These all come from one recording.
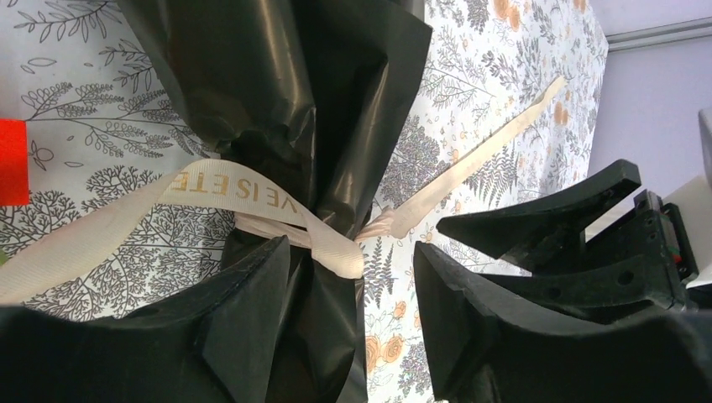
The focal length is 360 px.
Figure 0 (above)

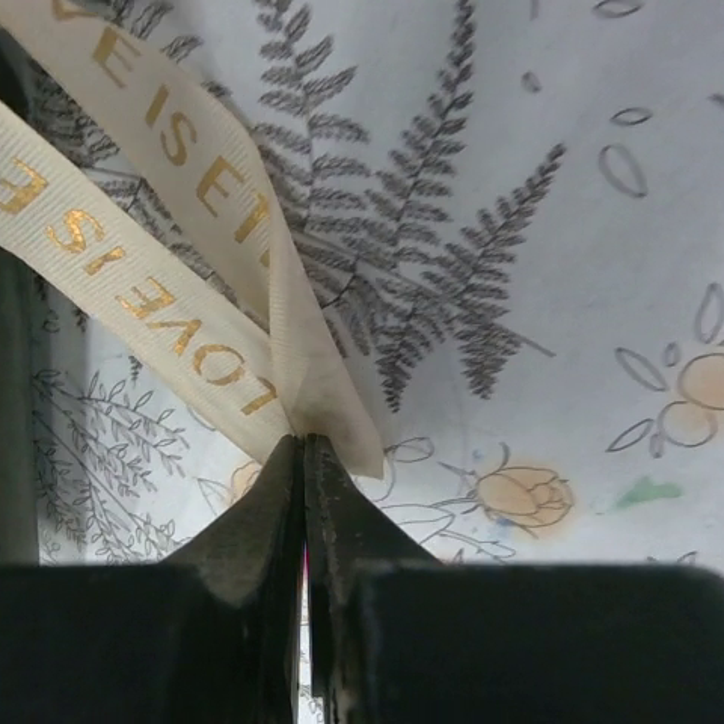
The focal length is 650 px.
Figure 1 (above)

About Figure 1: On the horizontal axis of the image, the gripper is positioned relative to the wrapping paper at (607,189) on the left.
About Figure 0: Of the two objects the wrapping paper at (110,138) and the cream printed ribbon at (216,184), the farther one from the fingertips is the wrapping paper.
